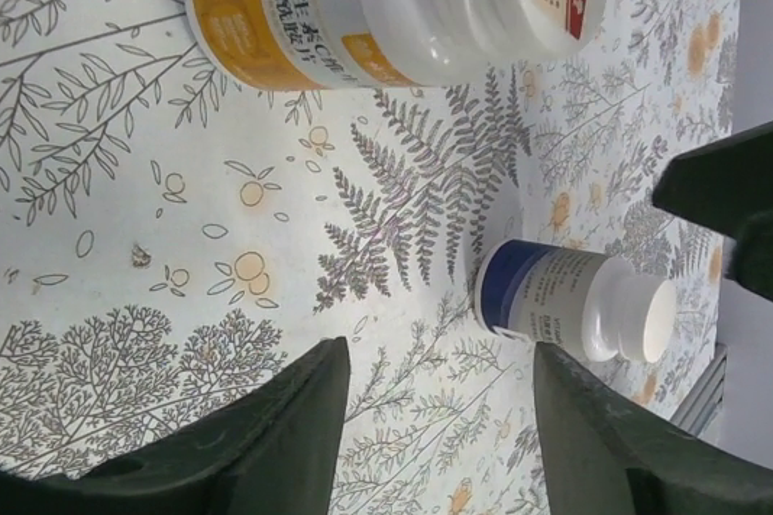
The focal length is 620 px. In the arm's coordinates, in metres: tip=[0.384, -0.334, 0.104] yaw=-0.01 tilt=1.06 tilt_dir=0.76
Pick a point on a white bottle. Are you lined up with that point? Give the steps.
White bottle: pixel (560, 297)
Spot straight below the gripper: (226, 295)
Error right in the picture ≈ 0.136 m
Error up in the picture ≈ -0.020 m
Picture right, in the arm's axes = (cos(yaw), sin(yaw)) = (cos(-0.01), sin(-0.01)) = (1.000, -0.010)
Picture up, in the arm's axes = (-sin(yaw), cos(yaw)) = (0.010, 1.000)
Move = error right × picture right + error up × picture up = 0.136 × (1.000, -0.010) + (-0.020) × (0.010, 1.000) = (0.136, -0.021) m
Target = tip + move = (0.384, -0.334) + (0.136, -0.021) = (0.520, -0.355) m
Distance to move = √(0.136² + (-0.021)²) = 0.138 m
Lined up (within 0.02 m)? 0.138 ≥ 0.02, so no
